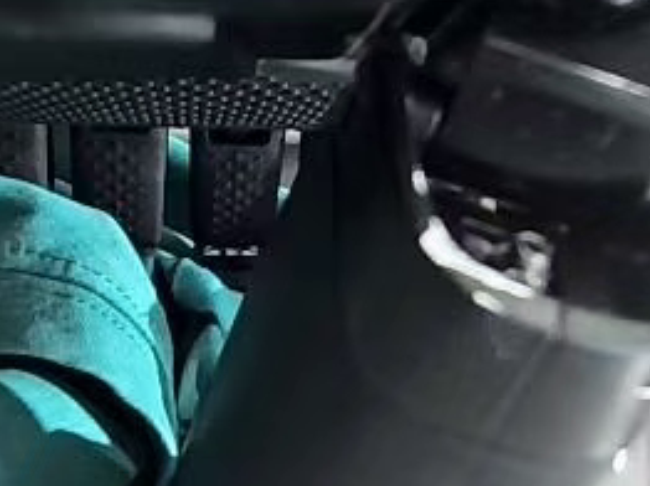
Looking at this photo, what's the depth of the spot at pixel (100, 331)? Tell me briefly.
Answer:
Approximately 8.3 centimetres.
Could you estimate how far the spot at pixel (552, 150) is from the camera? Tell me briefly.
Answer:
Roughly 7.3 centimetres from the viewpoint.
What's the depth of the spot at pixel (502, 373) in this frame? Tell me briefly.
Answer:
It's about 6.7 centimetres away.
what depth is the spot at pixel (437, 162) at
Tell me briefly.
Answer:
Around 7.3 centimetres.
What's the range from the camera to the spot at pixel (437, 78)? Tell me briefly.
Answer:
The spot at pixel (437, 78) sits about 7.0 centimetres away.
Tell me how far into the scene the spot at pixel (455, 45) sits, measured from the camera. Tell me briefly.
Answer:
6.9 centimetres, roughly.
What's the distance from my viewpoint to the spot at pixel (527, 430)? Tell me briefly.
Answer:
It's roughly 6.9 centimetres from the lens.
